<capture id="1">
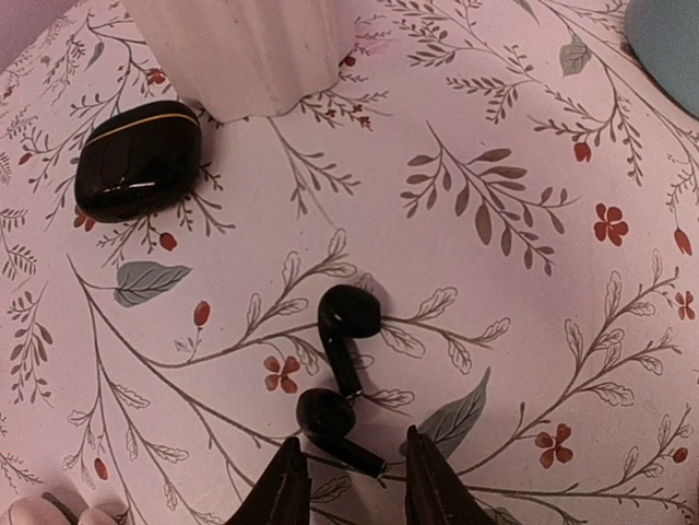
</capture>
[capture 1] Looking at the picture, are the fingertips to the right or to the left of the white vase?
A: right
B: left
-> A
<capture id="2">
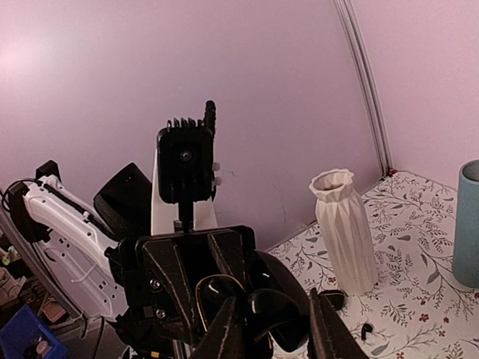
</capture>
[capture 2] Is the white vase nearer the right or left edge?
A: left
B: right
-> B
